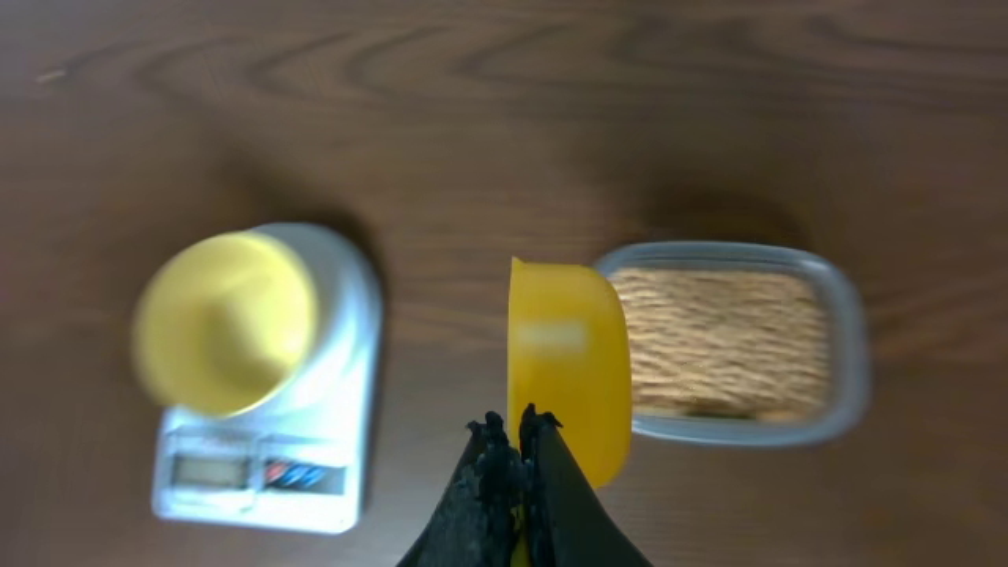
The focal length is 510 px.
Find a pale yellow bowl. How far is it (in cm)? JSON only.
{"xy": [226, 309], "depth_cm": 37.2}
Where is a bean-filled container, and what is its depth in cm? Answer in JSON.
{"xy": [744, 315], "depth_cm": 32.4}
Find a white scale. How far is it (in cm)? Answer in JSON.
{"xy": [260, 470], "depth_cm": 36.8}
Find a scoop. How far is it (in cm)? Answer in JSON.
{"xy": [569, 380], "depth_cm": 10.8}
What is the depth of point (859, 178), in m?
0.393
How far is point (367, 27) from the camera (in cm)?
47.2
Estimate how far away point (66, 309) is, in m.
0.435
